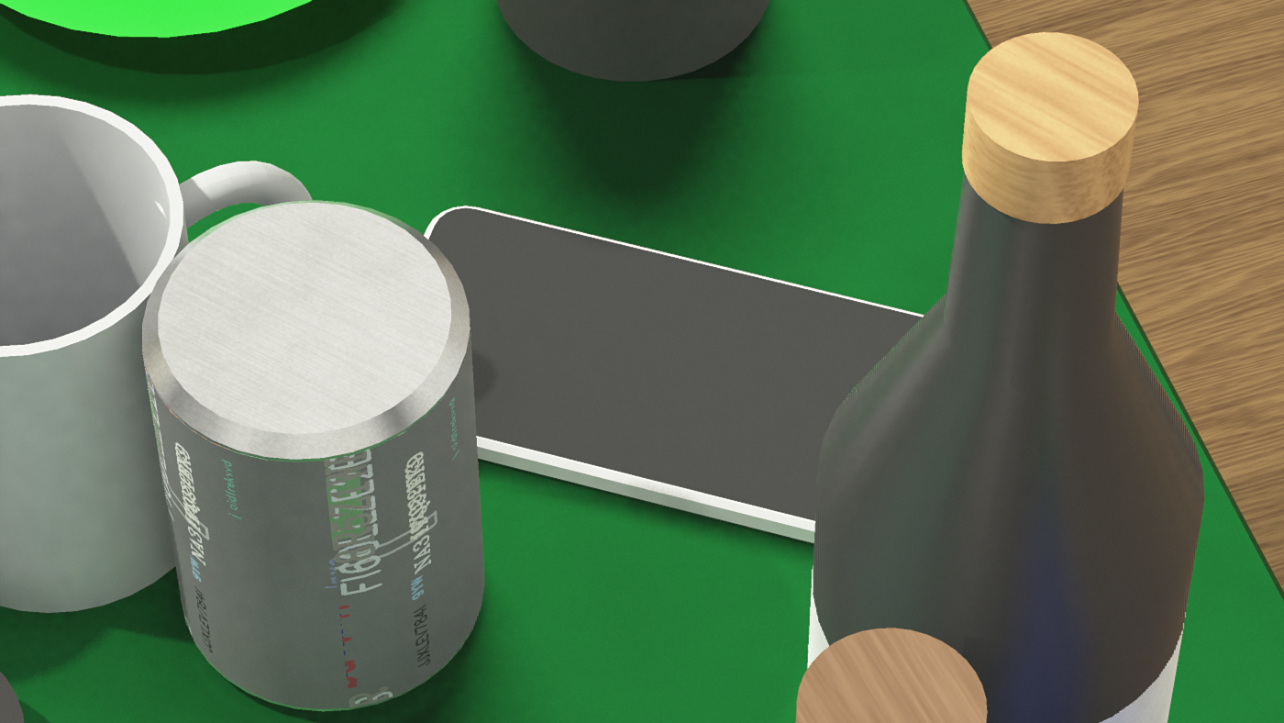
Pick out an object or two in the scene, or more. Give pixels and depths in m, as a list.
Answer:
- phone [656,368]: 1.090 m
- bottle [1023,426]: 0.803 m

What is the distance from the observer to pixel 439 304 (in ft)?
3.19

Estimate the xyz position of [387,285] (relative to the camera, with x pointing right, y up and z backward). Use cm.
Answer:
(-5.7, 1.7, -97.7)

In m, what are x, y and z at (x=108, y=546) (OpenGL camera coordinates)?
(-0.128, -0.044, -1.040)

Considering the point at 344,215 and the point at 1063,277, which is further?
the point at 344,215

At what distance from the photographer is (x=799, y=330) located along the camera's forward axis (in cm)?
109.7

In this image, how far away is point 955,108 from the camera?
3.784 ft

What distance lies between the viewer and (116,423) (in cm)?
100.6

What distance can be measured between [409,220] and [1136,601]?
348 millimetres

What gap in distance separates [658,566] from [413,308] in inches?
4.85

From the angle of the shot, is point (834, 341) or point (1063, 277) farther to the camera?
point (834, 341)

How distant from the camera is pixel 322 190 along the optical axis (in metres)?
1.14

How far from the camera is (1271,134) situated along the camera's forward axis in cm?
203.6

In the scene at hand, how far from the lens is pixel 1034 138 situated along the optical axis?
0.75 meters

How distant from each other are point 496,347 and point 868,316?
0.10 m

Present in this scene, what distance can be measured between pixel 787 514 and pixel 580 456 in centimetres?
5.4

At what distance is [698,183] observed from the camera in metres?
1.14
